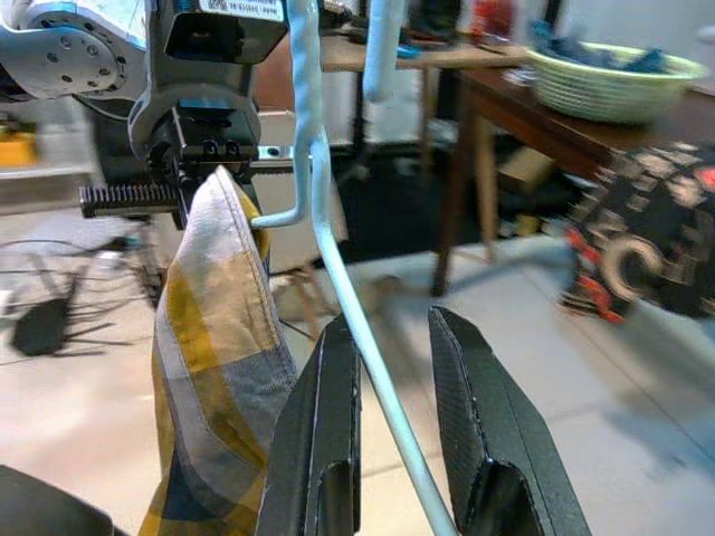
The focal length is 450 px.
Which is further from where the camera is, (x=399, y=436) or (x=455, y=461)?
(x=399, y=436)

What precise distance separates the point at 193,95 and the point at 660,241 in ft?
2.140

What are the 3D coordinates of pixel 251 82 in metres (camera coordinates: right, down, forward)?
(-0.056, -0.095, 0.237)

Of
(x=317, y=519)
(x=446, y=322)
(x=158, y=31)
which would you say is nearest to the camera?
(x=317, y=519)

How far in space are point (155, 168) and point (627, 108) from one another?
0.846 meters

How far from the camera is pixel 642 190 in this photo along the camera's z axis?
0.665 m

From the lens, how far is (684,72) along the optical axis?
2.810ft

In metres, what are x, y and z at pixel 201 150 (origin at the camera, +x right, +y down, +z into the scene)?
(-0.075, -0.054, 0.217)

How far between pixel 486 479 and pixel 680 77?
36.34 inches

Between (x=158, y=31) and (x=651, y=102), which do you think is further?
(x=651, y=102)

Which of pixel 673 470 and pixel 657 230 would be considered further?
pixel 673 470

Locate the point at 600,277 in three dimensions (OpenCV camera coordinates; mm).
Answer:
(392, 25, 730)

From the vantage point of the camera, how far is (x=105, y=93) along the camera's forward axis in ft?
0.947

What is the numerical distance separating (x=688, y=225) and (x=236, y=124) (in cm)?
62.1

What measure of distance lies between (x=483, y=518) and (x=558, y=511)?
0.011m

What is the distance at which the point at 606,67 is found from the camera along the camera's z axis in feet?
2.826

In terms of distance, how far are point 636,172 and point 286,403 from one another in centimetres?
75.7

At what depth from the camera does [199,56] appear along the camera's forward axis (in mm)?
216

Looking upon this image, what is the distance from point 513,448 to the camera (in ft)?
0.219

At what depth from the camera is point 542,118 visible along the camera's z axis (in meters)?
0.860

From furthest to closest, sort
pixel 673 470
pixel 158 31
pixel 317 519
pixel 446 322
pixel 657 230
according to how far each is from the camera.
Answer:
1. pixel 673 470
2. pixel 657 230
3. pixel 158 31
4. pixel 446 322
5. pixel 317 519

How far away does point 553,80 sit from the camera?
0.846m

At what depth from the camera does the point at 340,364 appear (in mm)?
78
